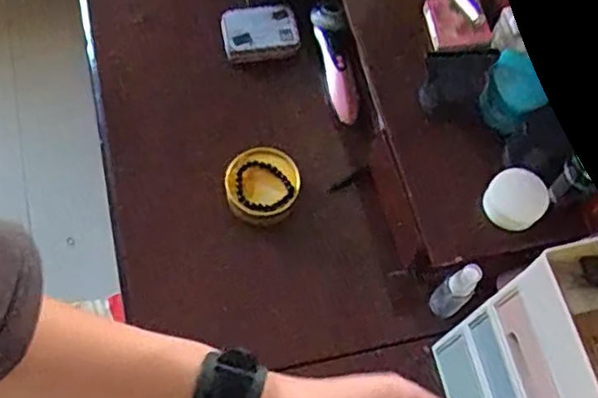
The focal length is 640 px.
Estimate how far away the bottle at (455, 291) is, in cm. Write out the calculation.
Opposite edges: (479, 267), (433, 314)
Actual span ≈ 6.6 cm
Span in the image = √((479 − 433)² + (314 − 267)²) = 66 px
Depth = focal length × actual span / span in the image = 640 × 6.6 / 66 = 64.0 cm
